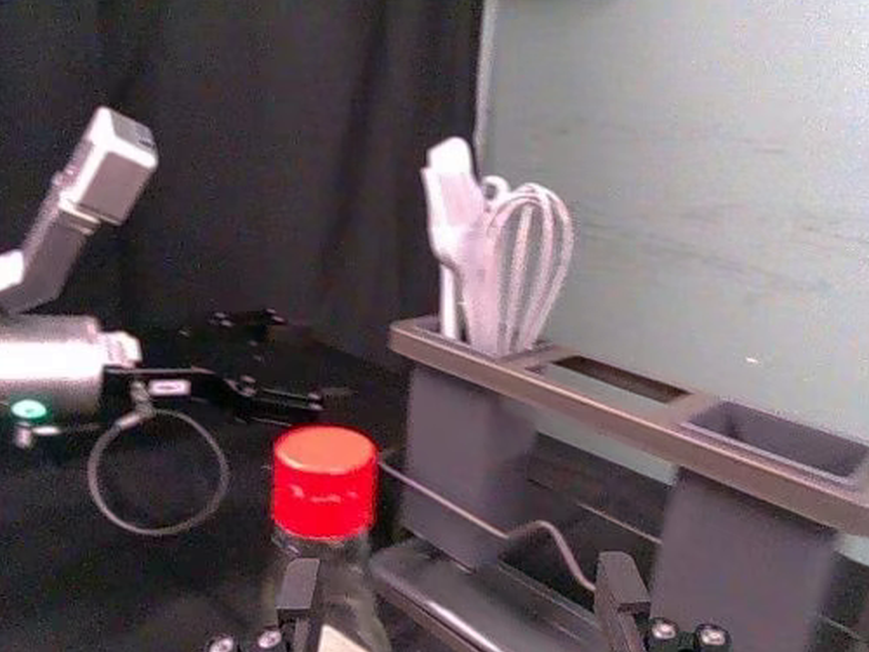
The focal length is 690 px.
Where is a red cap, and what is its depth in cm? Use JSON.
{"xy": [327, 465], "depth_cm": 18.9}
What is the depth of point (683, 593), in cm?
27.9
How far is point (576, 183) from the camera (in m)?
0.910
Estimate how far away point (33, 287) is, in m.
0.359
